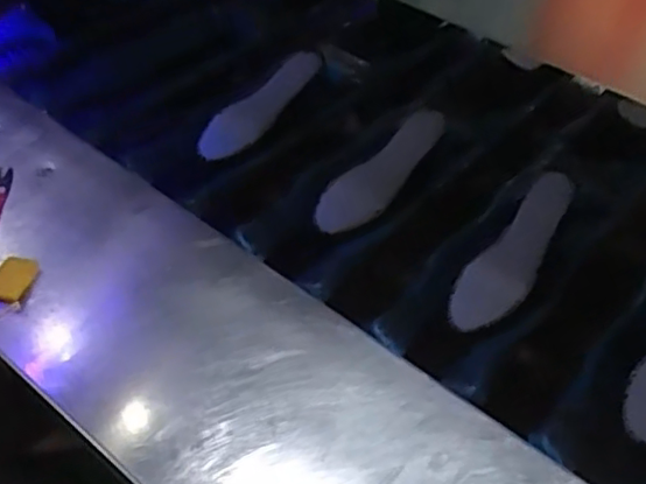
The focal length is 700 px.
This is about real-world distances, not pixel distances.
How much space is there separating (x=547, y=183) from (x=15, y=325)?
0.57m

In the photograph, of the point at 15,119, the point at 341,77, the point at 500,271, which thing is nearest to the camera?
the point at 500,271

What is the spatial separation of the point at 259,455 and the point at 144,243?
270mm

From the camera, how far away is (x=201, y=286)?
692mm

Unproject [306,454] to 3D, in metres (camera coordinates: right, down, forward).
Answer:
(-0.014, 0.175, 0.575)

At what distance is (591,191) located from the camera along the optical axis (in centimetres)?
85.4

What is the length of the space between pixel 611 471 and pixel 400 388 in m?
0.20

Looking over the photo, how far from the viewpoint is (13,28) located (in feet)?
3.53

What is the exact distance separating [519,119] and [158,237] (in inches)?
21.56

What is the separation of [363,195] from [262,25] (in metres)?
0.42

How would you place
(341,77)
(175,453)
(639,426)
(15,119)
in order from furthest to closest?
1. (341,77)
2. (15,119)
3. (639,426)
4. (175,453)

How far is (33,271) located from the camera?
691mm

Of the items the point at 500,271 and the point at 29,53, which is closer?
the point at 500,271

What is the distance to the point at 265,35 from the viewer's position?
110.6cm

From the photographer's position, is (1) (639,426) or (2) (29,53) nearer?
(1) (639,426)

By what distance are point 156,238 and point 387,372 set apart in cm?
28.1

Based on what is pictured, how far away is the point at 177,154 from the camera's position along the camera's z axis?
888 millimetres

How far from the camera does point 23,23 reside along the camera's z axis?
1085 mm

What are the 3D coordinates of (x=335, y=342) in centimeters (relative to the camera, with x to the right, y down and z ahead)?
(1.1, 9.3, 64.9)

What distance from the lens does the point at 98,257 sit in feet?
2.37

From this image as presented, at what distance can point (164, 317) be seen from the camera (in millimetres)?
674

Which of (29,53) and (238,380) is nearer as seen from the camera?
(238,380)

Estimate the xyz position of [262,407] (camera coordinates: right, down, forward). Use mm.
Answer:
(-52, 142, 599)
